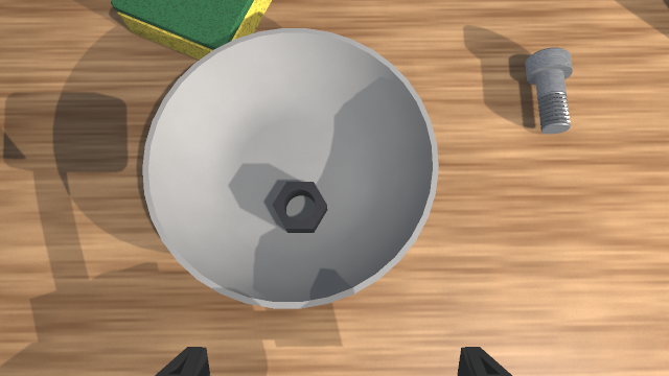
- Would the tool's pointing direction hit within 2 centimeters of the bowl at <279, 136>?
- No.
- how far is the hand from the surface at <268, 277> at the finger tips
Give it in centimetres. Answer in a sentence.
- Measured at the fingertips, my distance to the surface at <268, 277> is 9.9 centimeters.
- The gripper should point straight at the nut. How far must it move in each in-plane direction in centimetres? Answer in a sentence.
- Lining the jaws up with the nut requires a translation of 1.9 centimeters to the left and 0.5 centimeters up.
